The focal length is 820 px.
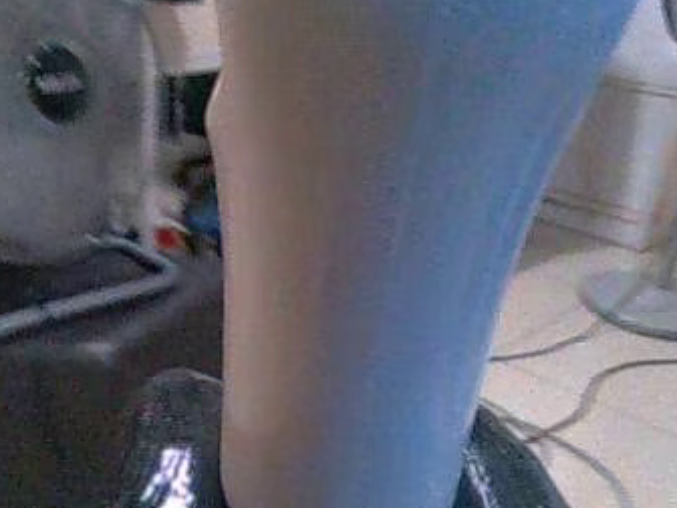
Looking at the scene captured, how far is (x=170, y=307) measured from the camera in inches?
42.50

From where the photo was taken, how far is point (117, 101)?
103.3 cm

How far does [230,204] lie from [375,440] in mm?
19

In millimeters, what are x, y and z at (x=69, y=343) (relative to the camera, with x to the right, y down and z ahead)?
(-325, 108, 960)

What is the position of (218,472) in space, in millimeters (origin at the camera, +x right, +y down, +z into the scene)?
(-10, 18, 67)

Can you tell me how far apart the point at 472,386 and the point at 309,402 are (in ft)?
0.04

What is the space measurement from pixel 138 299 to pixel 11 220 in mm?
208

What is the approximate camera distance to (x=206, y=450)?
6.8 centimetres

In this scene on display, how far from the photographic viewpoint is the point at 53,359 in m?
0.94

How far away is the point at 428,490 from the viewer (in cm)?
6.1

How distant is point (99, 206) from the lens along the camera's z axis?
1.05m

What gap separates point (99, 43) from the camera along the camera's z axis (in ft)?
3.31

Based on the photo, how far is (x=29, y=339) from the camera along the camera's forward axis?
3.129 ft

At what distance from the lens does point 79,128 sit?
98.9cm

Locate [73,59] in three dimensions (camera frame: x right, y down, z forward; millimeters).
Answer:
(-315, -230, 976)

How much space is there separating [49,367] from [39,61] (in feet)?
1.17
